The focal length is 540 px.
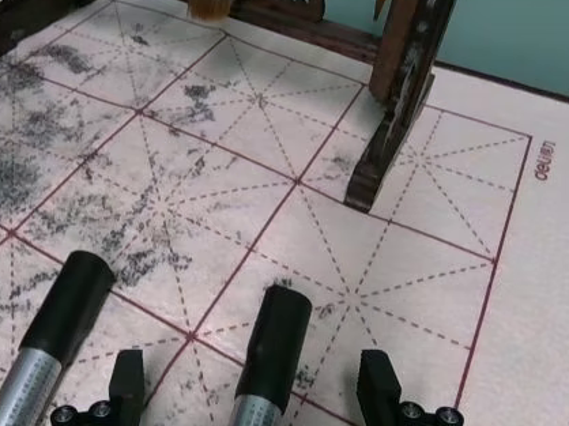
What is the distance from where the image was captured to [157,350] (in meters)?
0.211

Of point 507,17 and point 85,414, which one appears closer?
point 85,414

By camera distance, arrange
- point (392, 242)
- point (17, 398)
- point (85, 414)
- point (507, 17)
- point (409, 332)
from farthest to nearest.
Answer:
point (507, 17)
point (392, 242)
point (409, 332)
point (17, 398)
point (85, 414)

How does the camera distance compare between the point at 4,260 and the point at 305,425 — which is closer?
the point at 305,425

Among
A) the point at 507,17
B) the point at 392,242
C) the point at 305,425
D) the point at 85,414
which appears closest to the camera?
the point at 85,414

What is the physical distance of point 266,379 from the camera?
19.0 cm

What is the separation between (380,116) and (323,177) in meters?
0.065

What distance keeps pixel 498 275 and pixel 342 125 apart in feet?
0.385

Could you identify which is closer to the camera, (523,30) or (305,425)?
(305,425)

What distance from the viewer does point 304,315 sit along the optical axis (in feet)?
0.691

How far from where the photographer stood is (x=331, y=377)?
21.2 cm

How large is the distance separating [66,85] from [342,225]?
190mm

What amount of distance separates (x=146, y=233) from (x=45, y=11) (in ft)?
0.667

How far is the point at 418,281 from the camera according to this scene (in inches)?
9.66

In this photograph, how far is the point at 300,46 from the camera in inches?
14.30

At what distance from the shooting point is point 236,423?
183 mm

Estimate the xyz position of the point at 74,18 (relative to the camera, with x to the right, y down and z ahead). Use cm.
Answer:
(-15.0, -13.9, 36.5)

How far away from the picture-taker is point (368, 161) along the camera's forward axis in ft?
0.866

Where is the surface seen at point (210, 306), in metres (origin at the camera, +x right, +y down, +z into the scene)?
(-0.032, 0.040, 0.227)

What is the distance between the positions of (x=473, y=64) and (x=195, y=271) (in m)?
0.242

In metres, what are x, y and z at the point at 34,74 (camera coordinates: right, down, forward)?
(-0.157, -0.088, 0.320)

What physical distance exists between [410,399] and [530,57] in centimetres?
24.3

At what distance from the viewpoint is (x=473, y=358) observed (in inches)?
8.78
